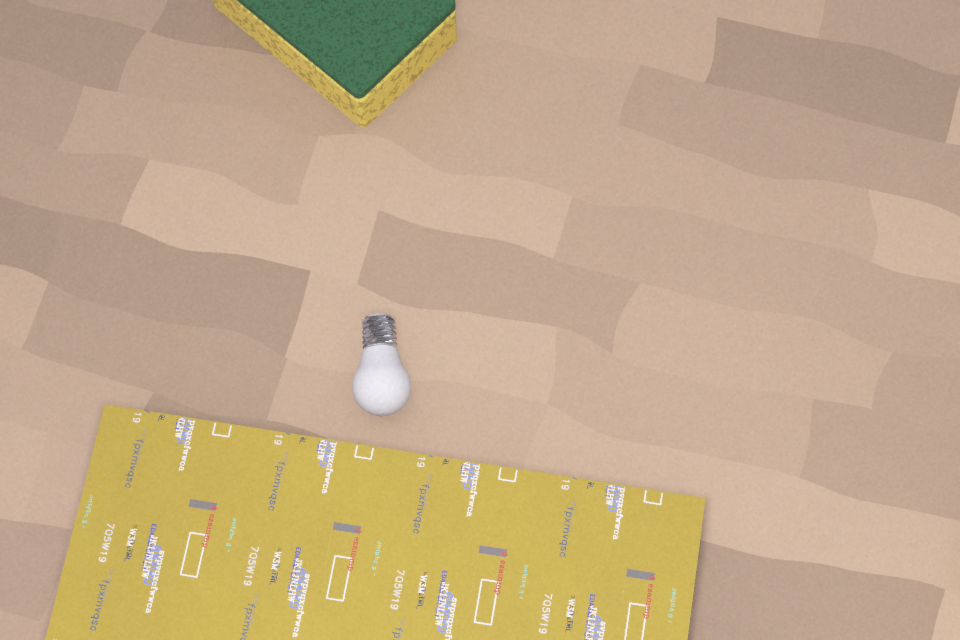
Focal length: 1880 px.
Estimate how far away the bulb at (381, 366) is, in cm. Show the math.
Actual span ~ 4.2 cm
Edges: (381, 313), (381, 415)
Span in the image = 415 - 313 = 102 px
Depth = focal length * actual span / span in the image = 1880 * 4.2 / 102 = 77.4 cm
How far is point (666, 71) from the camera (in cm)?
81.0
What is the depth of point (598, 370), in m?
0.760
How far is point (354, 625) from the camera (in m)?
0.697
